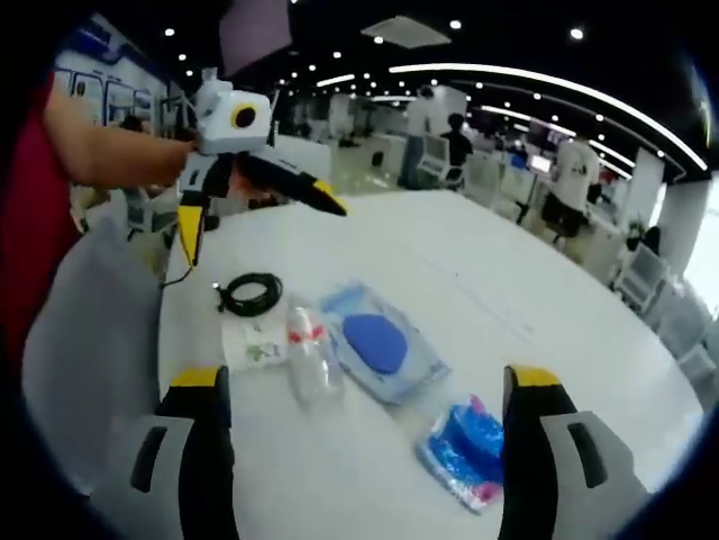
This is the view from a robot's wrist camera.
(1) Which sits in front relative to the camera, pixel x=214, y=115 or pixel x=548, y=164?
Solution: Pixel x=214, y=115
(2) If I drew a straight line from pixel x=421, y=155 to pixel x=548, y=164, how long would it be? I need it in cm.
Solution: ~190.6 cm
(3) Pixel x=457, y=422 is how far from the camera? I need it in cm.
Solution: ~20.6 cm
(4) Tell me the distance from the viewpoint to pixel x=421, y=155. I need it in cm.
Solution: ~328.7 cm
(5) What's the straight distance from pixel x=219, y=235 over to pixel x=271, y=453? I need it in cm.
Solution: ~53.7 cm
